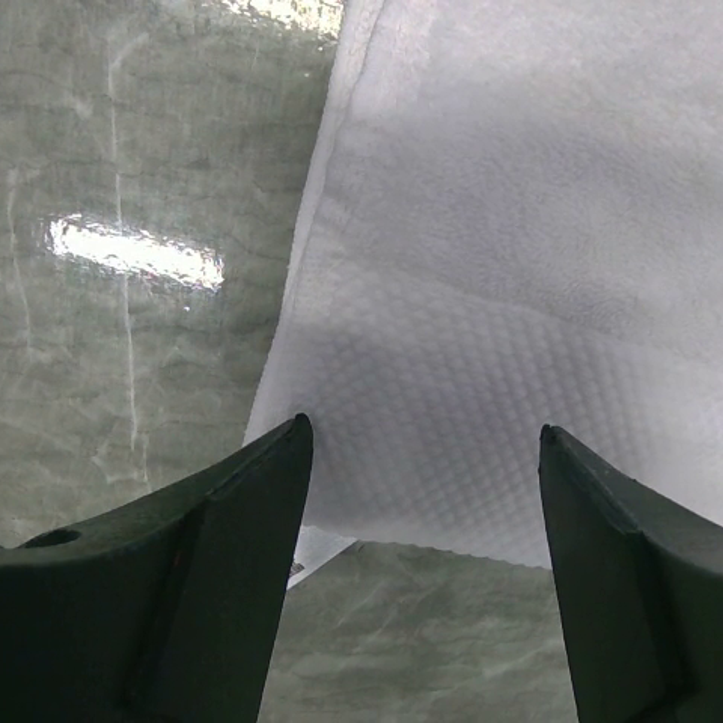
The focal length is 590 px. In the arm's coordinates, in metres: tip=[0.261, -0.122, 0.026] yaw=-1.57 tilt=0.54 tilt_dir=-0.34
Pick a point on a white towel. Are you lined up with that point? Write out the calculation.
White towel: at (627, 225)
Spot straight below the gripper: (420, 425)
Gap right in the picture ≈ 0.051 m
Gap up in the picture ≈ 0.051 m
Picture right, in the arm's axes = (cos(yaw), sin(yaw)) = (cos(-1.57), sin(-1.57)) = (0.001, -1.000)
Picture up, in the arm's axes = (-sin(yaw), cos(yaw)) = (1.000, 0.001)
Move = gap right × picture right + gap up × picture up = 0.051 × (0.001, -1.000) + 0.051 × (1.000, 0.001) = (0.051, -0.051) m
New position = tip + move = (0.261, -0.122) + (0.051, -0.051) = (0.312, -0.173) m
Length of the move = √(0.051² + (-0.051)²) = 0.072 m
Lined up (within 0.02 m)? 0.072 ≥ 0.02, so no
